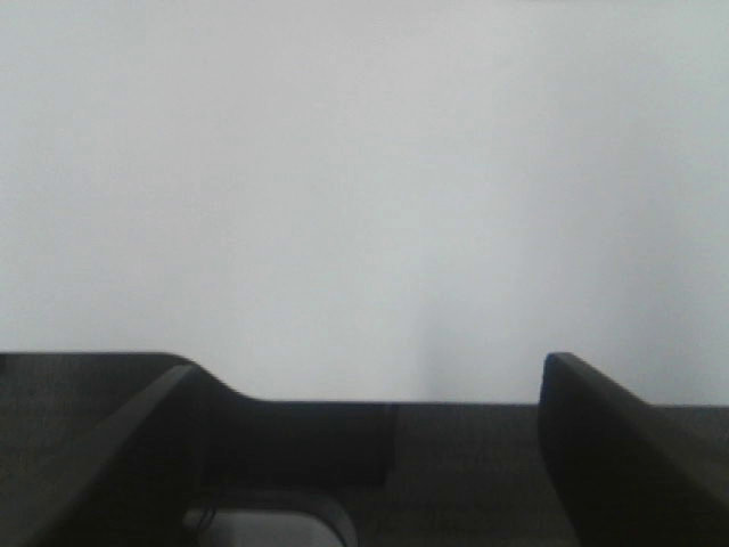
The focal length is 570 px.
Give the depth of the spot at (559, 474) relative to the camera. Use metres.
0.111 m
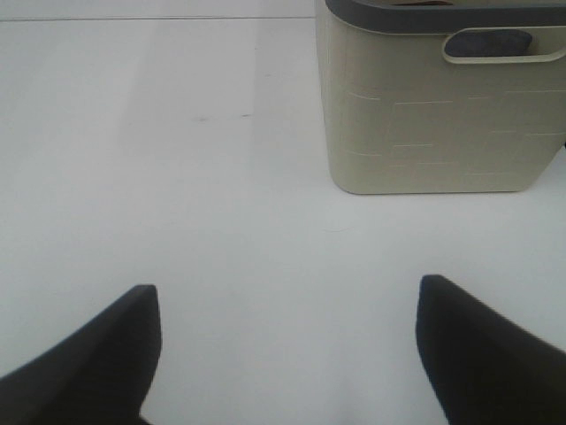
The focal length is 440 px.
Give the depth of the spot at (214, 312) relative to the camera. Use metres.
0.383 m
